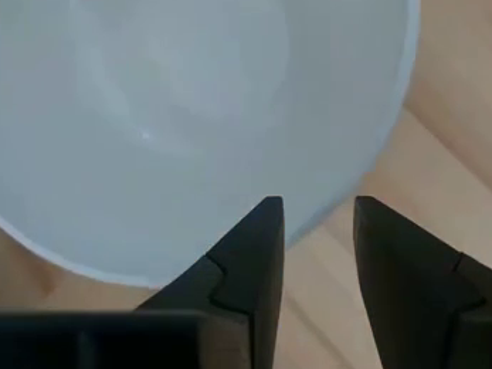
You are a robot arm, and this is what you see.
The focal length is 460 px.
**Question:** In gripper coordinates, how is the white bowl at pixel (160, 20) offset from the fingertips? Roughly is fine.
**Answer:** 2 inches to the left, 1 inch up, 4 inches forward.

